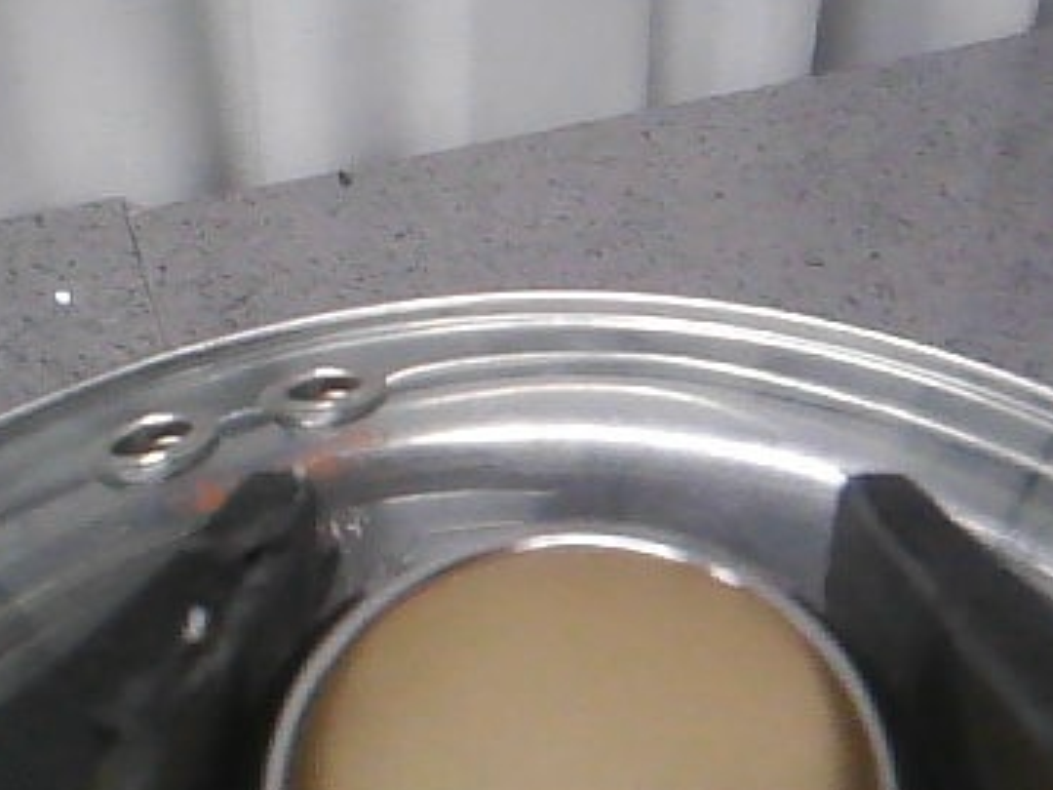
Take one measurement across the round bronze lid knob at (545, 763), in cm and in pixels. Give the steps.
Real span ≈ 3.7 cm
Endpoints: (264, 763), (893, 763)
Span in pixels = 893 − 264 = 629 px
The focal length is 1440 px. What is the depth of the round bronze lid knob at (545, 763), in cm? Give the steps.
Distance = focal length × real span ÷ span in pixels = 1440 × 3.7 ÷ 629 = 8.5 cm
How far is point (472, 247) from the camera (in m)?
0.483
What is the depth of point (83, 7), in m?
0.466
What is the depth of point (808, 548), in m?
0.202
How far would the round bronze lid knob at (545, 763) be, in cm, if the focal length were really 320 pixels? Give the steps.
Distance = focal length × real span ÷ span in pixels = 320 × 3.7 ÷ 629 = 1.9 cm
